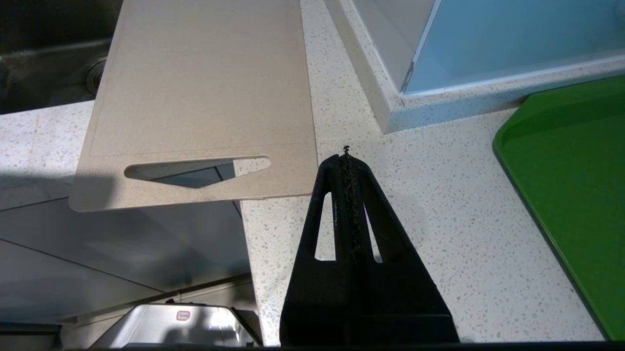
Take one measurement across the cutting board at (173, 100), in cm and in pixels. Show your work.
Actual size ~ 25.2 cm
Edges: (94, 106), (310, 90)
Size in pixels = sqrt((310 - 94)**2 + (106 - 90)**2) = 217 px
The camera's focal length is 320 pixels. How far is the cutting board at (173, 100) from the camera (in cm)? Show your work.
Distance = focal length * actual size / size in pixels = 320 * 25.2 / 217 = 37.2 cm
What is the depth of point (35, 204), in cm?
34.5
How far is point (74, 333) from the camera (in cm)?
94.0
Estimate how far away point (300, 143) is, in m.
0.349
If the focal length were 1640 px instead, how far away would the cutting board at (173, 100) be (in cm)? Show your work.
Distance = focal length * actual size / size in pixels = 1640 * 25.2 / 217 = 190.5 cm
